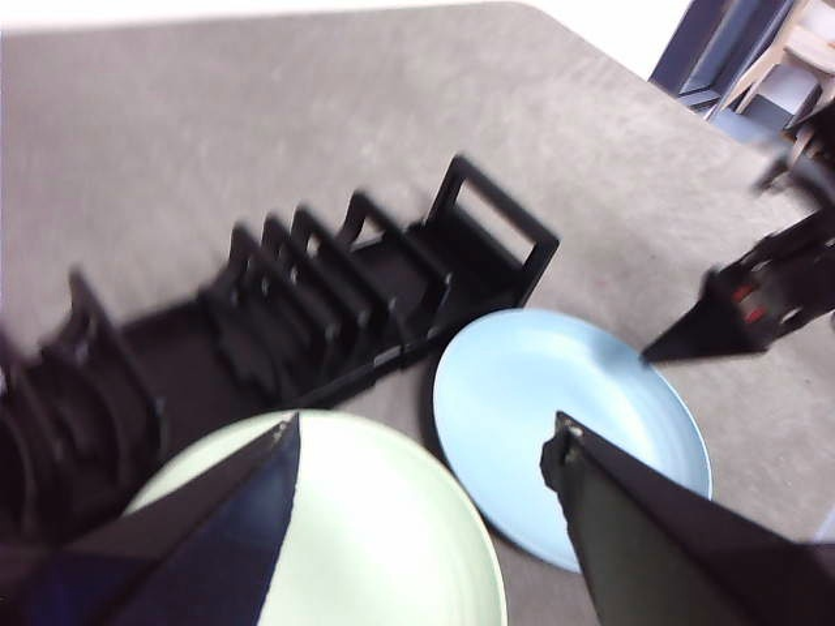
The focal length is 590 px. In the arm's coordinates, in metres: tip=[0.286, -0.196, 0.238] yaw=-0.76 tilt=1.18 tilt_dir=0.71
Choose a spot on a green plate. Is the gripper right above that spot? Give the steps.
Green plate: at (354, 521)
Spot straight below the gripper: below the image
Error right in the image ≈ 0.007 m
Error up in the image ≈ 0.089 m
Image right, in the arm's axes = (cos(yaw), sin(yaw)) = (cos(-0.76), sin(-0.76)) = (0.725, -0.689)
Image up, in the arm's axes = (-sin(yaw), cos(yaw)) = (0.689, 0.725)
Move = error right * image right + error up * image up = 0.007 * (0.725, -0.689) + 0.089 * (0.689, 0.725) = (0.066, 0.060) m
New position = tip + move = (0.286, -0.196) + (0.066, 0.060) = (0.352, -0.136) m
Length of the move = sqrt(0.066^2 + 0.060^2) = 0.089 m
Lined up (within 0.02 m)? 0.089 >= 0.02, so no
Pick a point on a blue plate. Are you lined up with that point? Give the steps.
Blue plate: at (522, 404)
Spot straight below the gripper: below the image
Error right in the image ≈ 0.122 m
Error up in the image ≈ 0.191 m
Image right, in the arm's axes = (cos(yaw), sin(yaw)) = (cos(-0.76), sin(-0.76)) = (0.725, -0.689)
Image up, in the arm's axes = (-sin(yaw), cos(yaw)) = (0.689, 0.725)
Move = error right * image right + error up * image up = 0.122 * (0.725, -0.689) + 0.191 * (0.689, 0.725) = (0.220, 0.054) m
New position = tip + move = (0.286, -0.196) + (0.220, 0.054) = (0.506, -0.142) m
Length of the move = sqrt(0.220^2 + 0.054^2) = 0.227 m
Lined up (within 0.02 m)? 0.227 >= 0.02, so no
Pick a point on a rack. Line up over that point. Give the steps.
Rack: at (326, 299)
Spot straight below the gripper: below the image
Error right in the image ≈ -0.030 m
Error up in the image ≈ 0.195 m
Image right, in the arm's axes = (cos(yaw), sin(yaw)) = (cos(-0.76), sin(-0.76)) = (0.725, -0.689)
Image up, in the arm's axes = (-sin(yaw), cos(yaw)) = (0.689, 0.725)
Move = error right * image right + error up * image up = -0.030 * (0.725, -0.689) + 0.195 * (0.689, 0.725) = (0.113, 0.162) m
New position = tip + move = (0.286, -0.196) + (0.113, 0.162) = (0.399, -0.034) m
Length of the move = sqrt(0.113^2 + 0.162^2) = 0.198 m
Already lined up (within 0.02 m)? 0.198 >= 0.02, so no
